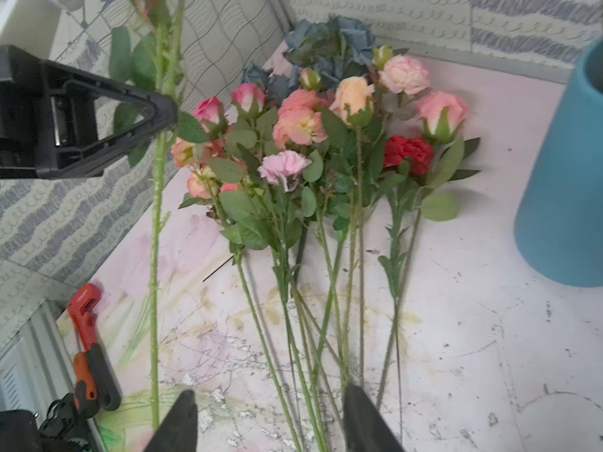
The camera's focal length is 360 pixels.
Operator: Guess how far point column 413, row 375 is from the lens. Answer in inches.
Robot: ~15.2 inches
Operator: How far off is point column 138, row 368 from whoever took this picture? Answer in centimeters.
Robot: ~50.5 centimeters
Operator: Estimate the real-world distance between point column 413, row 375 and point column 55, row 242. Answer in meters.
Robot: ~0.616 meters
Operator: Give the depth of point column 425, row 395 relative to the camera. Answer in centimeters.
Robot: ~37.5 centimeters
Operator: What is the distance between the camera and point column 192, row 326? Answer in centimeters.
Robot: ~50.2 centimeters
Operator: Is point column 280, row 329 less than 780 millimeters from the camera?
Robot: yes
